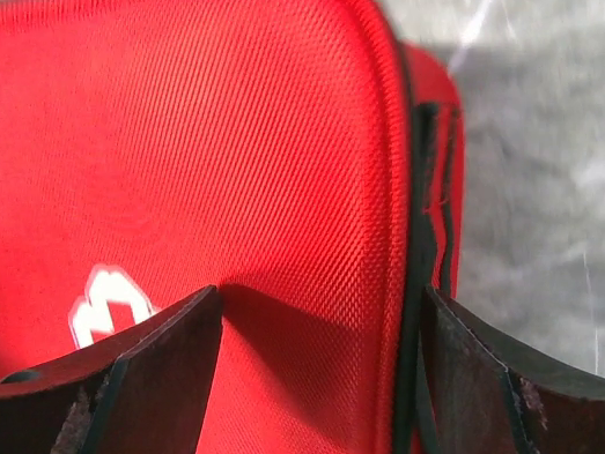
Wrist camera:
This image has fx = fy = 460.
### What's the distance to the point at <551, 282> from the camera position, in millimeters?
179

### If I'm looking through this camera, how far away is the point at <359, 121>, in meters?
0.112

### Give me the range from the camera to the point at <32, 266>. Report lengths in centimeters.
19.7

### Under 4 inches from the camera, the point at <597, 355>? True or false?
false

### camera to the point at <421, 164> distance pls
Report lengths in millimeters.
118

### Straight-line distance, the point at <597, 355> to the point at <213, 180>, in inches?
6.5

